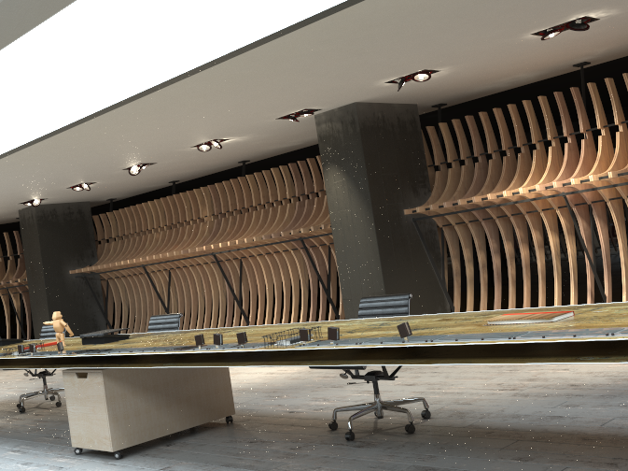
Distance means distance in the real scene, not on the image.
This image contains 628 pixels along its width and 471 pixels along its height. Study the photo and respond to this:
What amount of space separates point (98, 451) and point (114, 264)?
789 cm

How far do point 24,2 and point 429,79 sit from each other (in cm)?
510

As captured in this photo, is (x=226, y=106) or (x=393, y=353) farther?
(x=226, y=106)

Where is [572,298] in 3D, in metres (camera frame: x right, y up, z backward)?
(2.68, -0.65, -8.81)

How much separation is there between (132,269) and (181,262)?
4.21 ft

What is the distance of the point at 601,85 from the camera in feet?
37.7

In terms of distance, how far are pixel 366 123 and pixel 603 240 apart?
2.73 m

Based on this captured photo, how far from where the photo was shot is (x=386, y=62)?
726 centimetres

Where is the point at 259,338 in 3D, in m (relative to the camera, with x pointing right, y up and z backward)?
(-0.33, -0.63, -5.06)

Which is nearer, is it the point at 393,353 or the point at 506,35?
the point at 393,353

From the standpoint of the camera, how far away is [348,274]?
9310mm

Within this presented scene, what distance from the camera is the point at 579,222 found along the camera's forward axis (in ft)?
28.8

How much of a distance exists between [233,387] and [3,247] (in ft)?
47.8

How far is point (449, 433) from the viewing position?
205 inches

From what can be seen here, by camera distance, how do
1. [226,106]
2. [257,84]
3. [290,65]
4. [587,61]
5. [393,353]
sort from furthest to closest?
[587,61], [226,106], [257,84], [290,65], [393,353]

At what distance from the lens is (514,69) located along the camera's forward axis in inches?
338

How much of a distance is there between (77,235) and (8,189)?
10.4 ft

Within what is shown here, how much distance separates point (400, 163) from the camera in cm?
944

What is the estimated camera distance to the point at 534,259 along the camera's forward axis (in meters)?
16.8

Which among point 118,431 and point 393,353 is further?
point 118,431

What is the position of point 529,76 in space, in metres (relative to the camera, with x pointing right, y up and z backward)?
(2.34, 1.74, -9.12)

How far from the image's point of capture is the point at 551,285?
15.6 m

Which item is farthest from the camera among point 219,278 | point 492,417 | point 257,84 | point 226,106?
point 219,278
